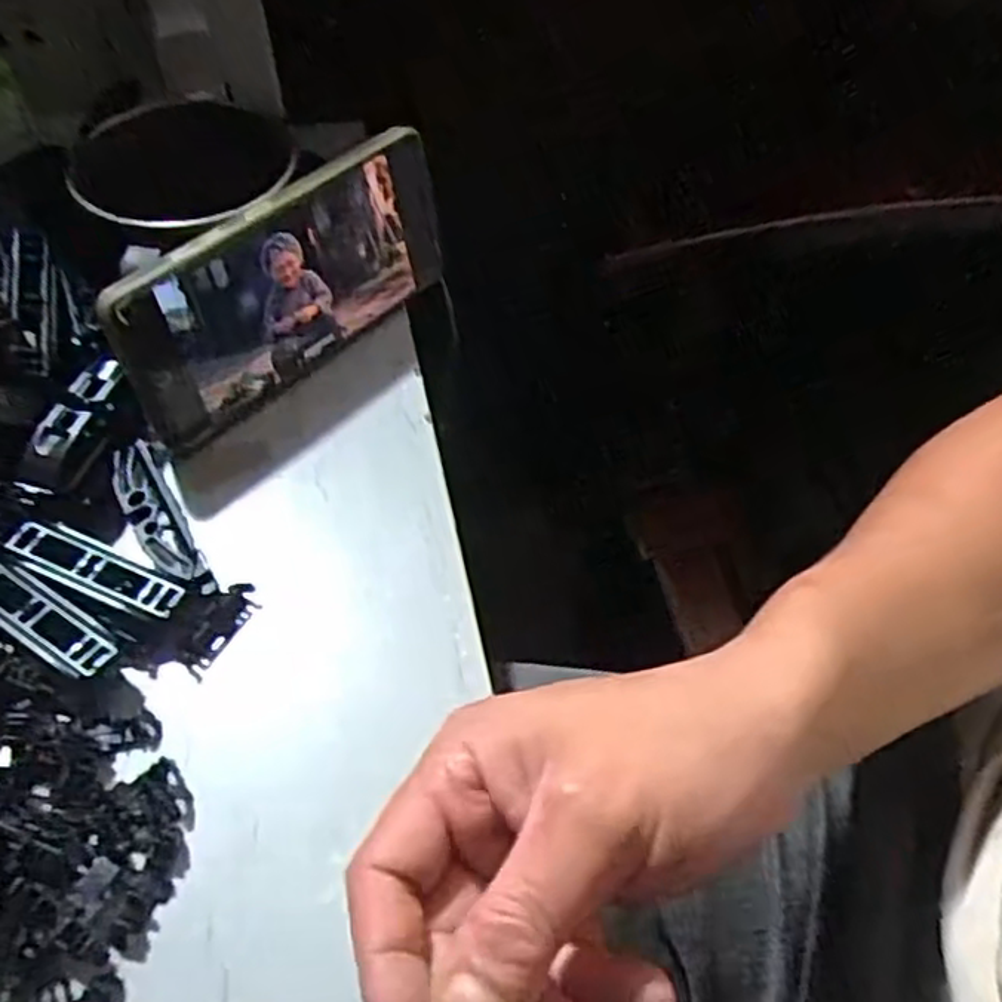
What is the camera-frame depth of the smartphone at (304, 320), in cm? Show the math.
Opposite edges: (130, 382), (430, 181)
True size parallel to the image plane ≈ 15.5 cm
Apparent size = √((430 - 130)² + (382 - 181)²) = 361 px
Focal length ≈ 940 px
Distance = focal length · true size / apparent size = 940 · 15.5 / 361 = 40.4 cm
